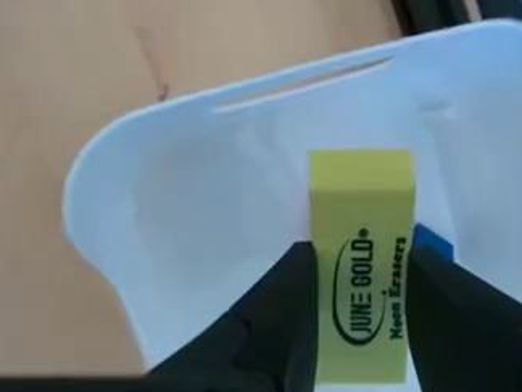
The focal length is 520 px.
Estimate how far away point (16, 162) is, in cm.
18.4
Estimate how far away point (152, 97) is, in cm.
19.4
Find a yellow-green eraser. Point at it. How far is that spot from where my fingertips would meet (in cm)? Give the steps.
Where the fingertips would meet: pixel (354, 273), depth ≈ 10.9 cm
Yellow-green eraser: pixel (361, 179), depth ≈ 9.8 cm
Forward = object depth - fingertip depth = 9.8 - 10.9 = -1.1 cm
Right of the fingertips ≈ 0.0 cm
Down from the fingertips ≈ -1.9 cm
Total distance = √(forward² + right² + down²) = √((-1.1)² + 0.0² + (-1.9)²) = 2.2 cm
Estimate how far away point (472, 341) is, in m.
0.07
